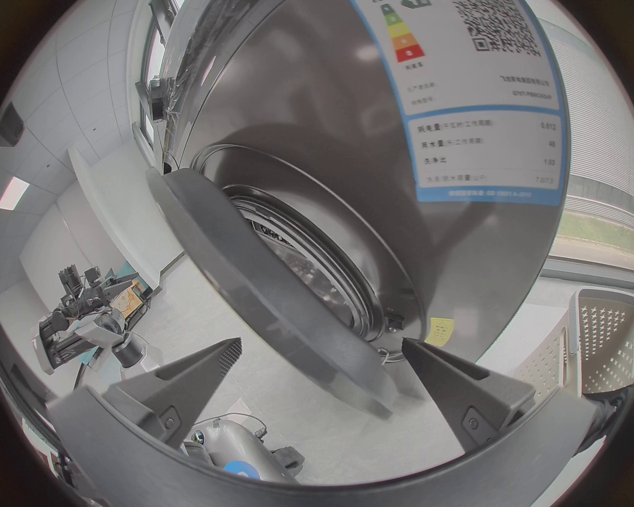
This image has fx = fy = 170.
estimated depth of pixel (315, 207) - 4.0in
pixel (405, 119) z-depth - 1.8in
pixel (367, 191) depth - 2.9in
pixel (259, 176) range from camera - 4.4in
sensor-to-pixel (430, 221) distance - 2.6in
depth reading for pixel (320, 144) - 2.8in
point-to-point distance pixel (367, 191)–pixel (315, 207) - 1.4in
